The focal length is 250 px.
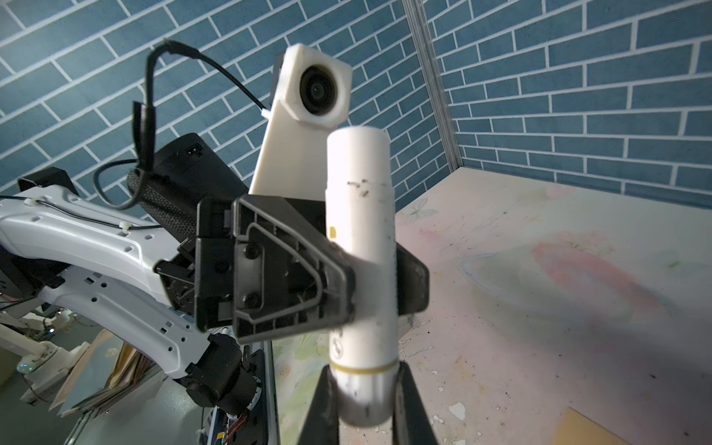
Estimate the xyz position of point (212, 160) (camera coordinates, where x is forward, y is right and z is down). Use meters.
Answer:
(0.195, -0.116, -0.053)

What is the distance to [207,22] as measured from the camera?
51.9 cm

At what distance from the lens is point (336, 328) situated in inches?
3.24

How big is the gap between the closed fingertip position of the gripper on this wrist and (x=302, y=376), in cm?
43.7

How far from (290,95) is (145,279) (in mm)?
234

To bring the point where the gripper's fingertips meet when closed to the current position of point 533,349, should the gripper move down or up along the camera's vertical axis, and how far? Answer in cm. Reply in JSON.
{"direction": "down", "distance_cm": 9.3}

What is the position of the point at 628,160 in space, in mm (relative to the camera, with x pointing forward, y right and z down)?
(444, 472, -122)

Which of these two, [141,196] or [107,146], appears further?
[107,146]

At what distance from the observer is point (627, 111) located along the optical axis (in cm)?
40.9

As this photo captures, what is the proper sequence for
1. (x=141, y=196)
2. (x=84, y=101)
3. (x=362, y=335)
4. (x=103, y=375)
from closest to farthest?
(x=362, y=335), (x=141, y=196), (x=84, y=101), (x=103, y=375)

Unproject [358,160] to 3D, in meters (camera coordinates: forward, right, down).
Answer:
(0.082, -0.001, -0.022)

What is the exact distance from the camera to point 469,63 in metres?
0.616

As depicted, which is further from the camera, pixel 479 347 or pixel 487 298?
pixel 487 298

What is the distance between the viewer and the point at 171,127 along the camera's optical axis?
548 millimetres

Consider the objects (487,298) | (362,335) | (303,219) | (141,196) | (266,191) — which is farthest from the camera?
(487,298)

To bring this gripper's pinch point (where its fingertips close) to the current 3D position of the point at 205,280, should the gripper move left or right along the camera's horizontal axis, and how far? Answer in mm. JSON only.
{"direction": "left", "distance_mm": 77}

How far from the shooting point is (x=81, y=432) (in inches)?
25.43

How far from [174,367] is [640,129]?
31.65 inches

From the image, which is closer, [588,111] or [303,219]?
[303,219]

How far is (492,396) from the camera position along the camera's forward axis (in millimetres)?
316

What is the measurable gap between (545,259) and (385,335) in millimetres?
459

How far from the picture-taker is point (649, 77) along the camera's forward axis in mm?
368

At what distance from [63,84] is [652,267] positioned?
1012mm

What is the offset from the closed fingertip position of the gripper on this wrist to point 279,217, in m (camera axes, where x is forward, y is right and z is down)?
(0.008, -0.032, -0.056)

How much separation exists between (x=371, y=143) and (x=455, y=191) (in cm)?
68.3

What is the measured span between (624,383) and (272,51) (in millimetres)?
793

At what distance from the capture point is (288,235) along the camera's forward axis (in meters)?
0.102
